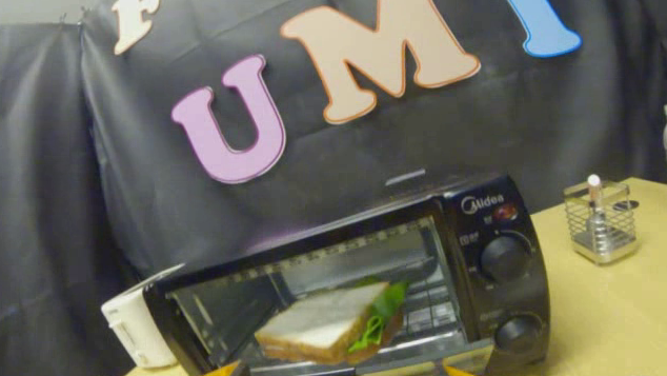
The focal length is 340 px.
(1) Checking: how far is the spot at (246, 228) from my camera right now, in centimetres? Round it. Just the number.
Solution: 83
(2) Does the spot at (69, 163) appear closer to the camera than the spot at (529, 64) in this picture?
Solution: no
(3) The spot at (134, 329): less than 20 cm from camera?
Solution: no
(4) Please report the distance between the lens and the spot at (199, 320). Report lengths in centimetres. Round it. Just the number.
Solution: 30
